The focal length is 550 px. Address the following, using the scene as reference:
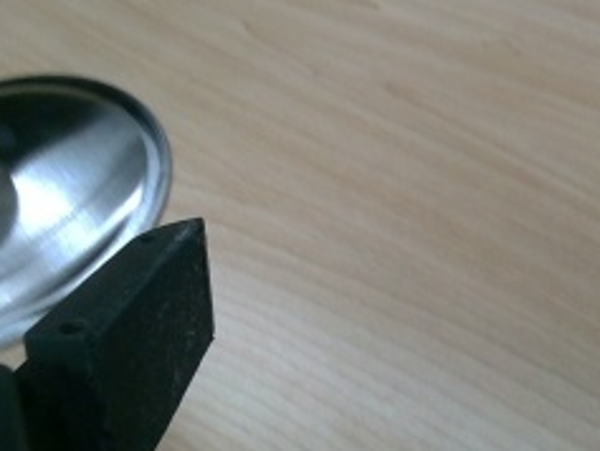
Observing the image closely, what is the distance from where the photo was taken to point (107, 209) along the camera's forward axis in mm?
244

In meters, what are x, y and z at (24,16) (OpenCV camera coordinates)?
(-0.153, -0.117, 0.328)

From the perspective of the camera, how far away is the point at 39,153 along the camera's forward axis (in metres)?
0.265

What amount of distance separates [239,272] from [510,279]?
10.6cm

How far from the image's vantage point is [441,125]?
25.3cm

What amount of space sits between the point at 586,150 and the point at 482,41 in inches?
3.41

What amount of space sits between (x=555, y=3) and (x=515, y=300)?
193 millimetres

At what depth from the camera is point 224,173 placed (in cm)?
25.1

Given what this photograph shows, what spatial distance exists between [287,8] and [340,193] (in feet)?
0.442

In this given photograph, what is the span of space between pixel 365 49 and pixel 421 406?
7.33 inches

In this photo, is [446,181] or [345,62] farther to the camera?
[345,62]

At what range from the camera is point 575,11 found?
0.290 metres

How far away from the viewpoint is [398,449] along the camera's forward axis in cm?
17.8

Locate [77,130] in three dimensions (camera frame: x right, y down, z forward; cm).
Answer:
(-10.2, -4.4, 27.0)

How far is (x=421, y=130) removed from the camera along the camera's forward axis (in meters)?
0.253

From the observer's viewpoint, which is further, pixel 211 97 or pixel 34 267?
pixel 211 97

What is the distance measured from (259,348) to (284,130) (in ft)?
0.348

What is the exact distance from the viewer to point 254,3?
0.318m

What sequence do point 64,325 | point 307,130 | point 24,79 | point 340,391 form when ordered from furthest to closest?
point 24,79
point 307,130
point 340,391
point 64,325

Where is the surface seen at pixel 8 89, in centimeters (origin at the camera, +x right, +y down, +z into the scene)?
(-14.0, -6.6, 28.7)

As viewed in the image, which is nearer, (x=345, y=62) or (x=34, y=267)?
(x=34, y=267)

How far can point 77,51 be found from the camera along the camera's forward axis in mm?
306

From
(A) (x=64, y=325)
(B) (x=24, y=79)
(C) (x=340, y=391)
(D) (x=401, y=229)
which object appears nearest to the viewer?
(A) (x=64, y=325)
